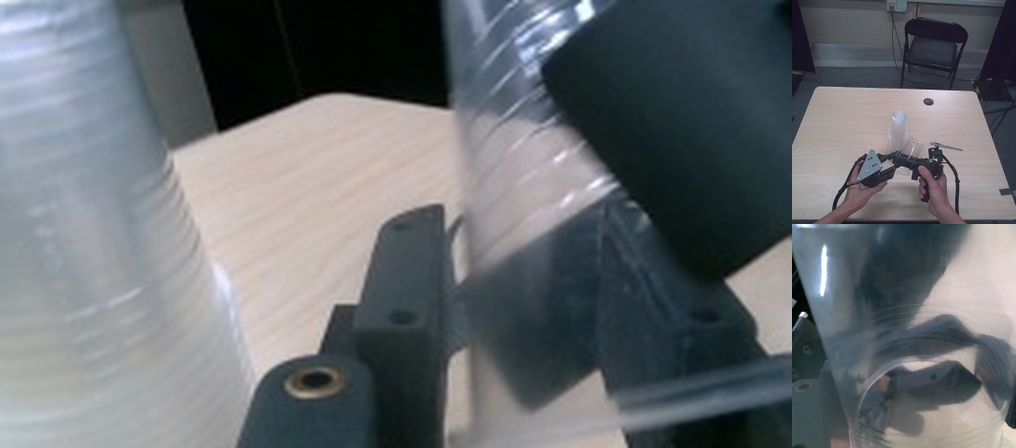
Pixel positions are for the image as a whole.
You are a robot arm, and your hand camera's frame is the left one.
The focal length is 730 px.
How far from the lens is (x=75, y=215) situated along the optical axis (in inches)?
6.13

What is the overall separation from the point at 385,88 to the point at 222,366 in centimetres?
122.3

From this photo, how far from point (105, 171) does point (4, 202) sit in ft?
0.06

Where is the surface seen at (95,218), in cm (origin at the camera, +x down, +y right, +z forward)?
(-0.1, -6.3, 15.8)

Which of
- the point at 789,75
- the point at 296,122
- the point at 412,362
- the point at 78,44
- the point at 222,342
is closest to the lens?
the point at 789,75

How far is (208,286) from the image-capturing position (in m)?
0.19

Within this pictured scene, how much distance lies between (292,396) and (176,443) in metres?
0.12

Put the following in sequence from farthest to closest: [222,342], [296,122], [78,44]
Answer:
1. [296,122]
2. [222,342]
3. [78,44]

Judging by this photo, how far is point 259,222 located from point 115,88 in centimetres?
29.2

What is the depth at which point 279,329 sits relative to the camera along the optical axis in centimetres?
34.3

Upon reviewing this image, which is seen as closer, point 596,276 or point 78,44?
point 596,276

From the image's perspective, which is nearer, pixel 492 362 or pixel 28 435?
pixel 492 362

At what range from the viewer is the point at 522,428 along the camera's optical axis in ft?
0.33

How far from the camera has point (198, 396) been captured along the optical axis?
181 mm

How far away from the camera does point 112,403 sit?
0.545 feet

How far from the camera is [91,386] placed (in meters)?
0.16

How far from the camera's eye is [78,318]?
6.30 inches

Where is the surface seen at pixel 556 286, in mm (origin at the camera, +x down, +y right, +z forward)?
(8, 20, 87)

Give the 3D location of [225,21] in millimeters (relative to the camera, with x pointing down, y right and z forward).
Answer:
(-390, -324, 1425)

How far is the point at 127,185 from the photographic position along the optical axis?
163mm

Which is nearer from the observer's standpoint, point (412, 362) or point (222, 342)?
point (412, 362)

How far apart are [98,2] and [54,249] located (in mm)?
52

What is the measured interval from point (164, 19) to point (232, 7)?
1.522 feet
